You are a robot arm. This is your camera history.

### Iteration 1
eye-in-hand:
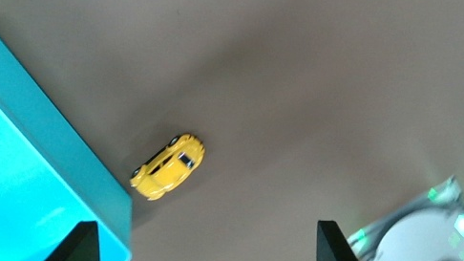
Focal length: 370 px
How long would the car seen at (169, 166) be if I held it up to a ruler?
10.6cm

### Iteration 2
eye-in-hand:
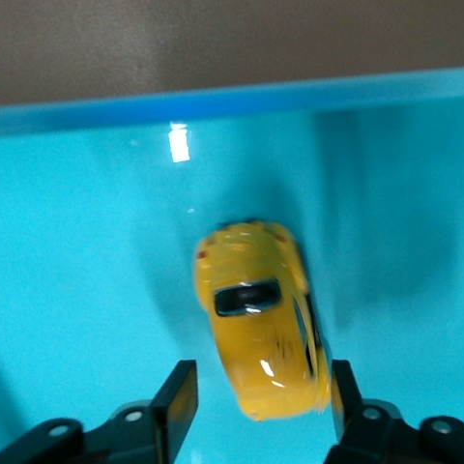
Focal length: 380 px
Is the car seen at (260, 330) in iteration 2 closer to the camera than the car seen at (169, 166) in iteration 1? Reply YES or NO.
YES
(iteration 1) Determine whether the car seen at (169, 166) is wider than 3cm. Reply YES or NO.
YES
